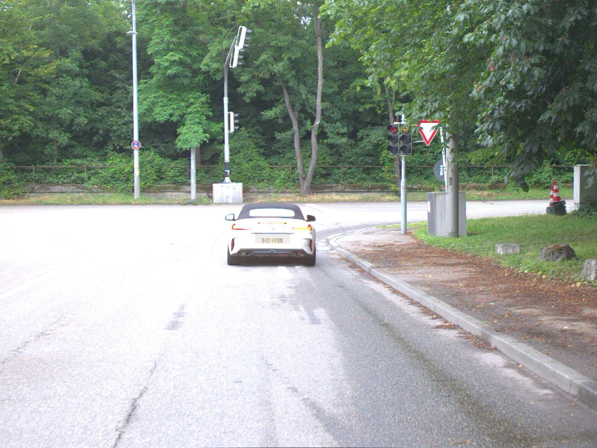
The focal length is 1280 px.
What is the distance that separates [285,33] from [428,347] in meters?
49.3

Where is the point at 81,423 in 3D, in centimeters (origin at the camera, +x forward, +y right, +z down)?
(871, -148, 135)

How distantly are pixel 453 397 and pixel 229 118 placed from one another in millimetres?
55943

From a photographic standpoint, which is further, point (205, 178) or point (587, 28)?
point (205, 178)

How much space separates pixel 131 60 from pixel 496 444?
59243 millimetres

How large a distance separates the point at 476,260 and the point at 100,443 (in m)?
18.5

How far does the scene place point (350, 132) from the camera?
61.9m

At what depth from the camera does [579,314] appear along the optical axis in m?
14.9

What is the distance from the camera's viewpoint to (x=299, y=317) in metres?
16.2

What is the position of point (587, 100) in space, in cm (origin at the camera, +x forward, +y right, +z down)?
(1707, 385, -163)

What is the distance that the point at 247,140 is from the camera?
6339 centimetres

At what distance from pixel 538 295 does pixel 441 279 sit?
3930 mm

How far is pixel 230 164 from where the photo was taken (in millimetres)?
62871

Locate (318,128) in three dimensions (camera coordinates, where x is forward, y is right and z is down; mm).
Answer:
(61351, 932, -4543)

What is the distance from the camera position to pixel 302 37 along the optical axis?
6065cm

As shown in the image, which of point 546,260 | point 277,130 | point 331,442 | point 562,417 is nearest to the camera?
point 331,442

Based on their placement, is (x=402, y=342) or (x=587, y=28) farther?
(x=587, y=28)

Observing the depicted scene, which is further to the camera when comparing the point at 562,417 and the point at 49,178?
the point at 49,178

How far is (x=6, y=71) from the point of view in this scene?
5967 centimetres

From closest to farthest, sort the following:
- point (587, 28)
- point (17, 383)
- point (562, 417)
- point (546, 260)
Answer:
point (562, 417) < point (17, 383) < point (587, 28) < point (546, 260)

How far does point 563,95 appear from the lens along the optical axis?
1892cm

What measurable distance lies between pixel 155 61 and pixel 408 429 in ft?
198

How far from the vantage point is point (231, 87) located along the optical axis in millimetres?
65390
